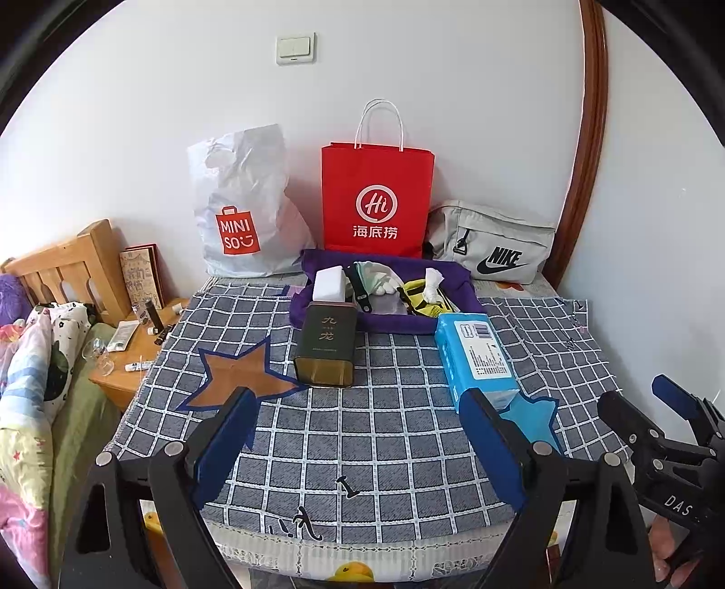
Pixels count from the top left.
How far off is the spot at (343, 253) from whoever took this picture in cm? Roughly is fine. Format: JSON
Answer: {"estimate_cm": 61}
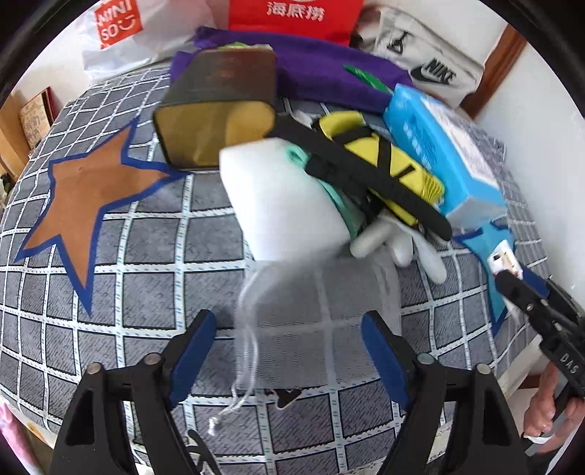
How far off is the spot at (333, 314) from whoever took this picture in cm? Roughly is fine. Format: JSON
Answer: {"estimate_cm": 13}
